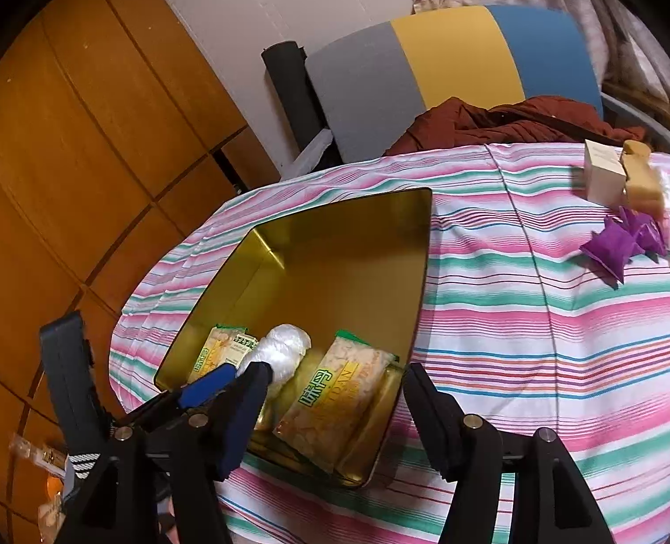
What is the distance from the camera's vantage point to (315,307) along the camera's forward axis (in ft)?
0.95

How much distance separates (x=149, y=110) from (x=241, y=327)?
102.4 cm

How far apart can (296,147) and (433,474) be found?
4.895 ft

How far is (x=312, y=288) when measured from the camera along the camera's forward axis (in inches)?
12.34

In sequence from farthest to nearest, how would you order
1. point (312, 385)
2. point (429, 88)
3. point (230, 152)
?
1. point (230, 152)
2. point (429, 88)
3. point (312, 385)

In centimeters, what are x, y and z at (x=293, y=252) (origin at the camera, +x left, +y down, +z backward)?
(6.0, -2.9, -39.0)

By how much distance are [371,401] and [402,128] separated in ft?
3.11

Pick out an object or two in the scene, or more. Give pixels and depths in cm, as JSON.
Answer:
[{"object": "striped-clothed table", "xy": [534, 330], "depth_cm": 16.1}]

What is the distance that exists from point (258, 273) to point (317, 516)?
1.081 ft

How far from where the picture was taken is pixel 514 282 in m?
0.20

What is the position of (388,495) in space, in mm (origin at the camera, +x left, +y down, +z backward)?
(-35, 142, -128)

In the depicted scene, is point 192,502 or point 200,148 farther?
point 200,148

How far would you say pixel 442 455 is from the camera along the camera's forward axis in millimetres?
62

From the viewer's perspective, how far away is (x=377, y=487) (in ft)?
0.44

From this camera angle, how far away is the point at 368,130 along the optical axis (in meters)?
0.91

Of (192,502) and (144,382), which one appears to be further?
(144,382)

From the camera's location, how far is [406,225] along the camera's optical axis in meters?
0.31

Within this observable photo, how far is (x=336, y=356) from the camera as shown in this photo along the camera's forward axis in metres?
0.20
